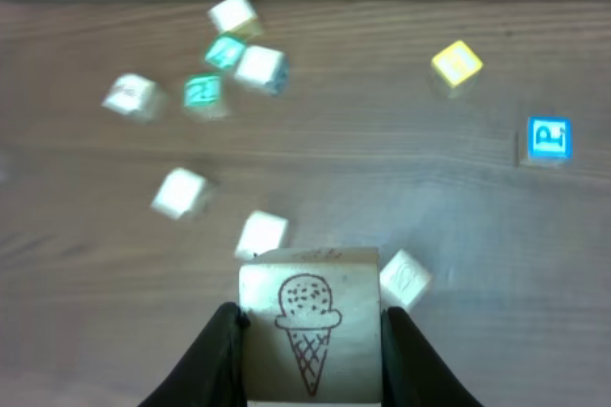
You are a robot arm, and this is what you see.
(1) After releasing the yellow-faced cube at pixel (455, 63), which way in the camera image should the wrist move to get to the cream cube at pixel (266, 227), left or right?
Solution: left
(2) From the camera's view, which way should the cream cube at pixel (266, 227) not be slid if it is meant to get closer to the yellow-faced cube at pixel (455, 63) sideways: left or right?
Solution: left
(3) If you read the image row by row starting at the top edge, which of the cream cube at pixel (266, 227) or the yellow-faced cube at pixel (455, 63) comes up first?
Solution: the yellow-faced cube
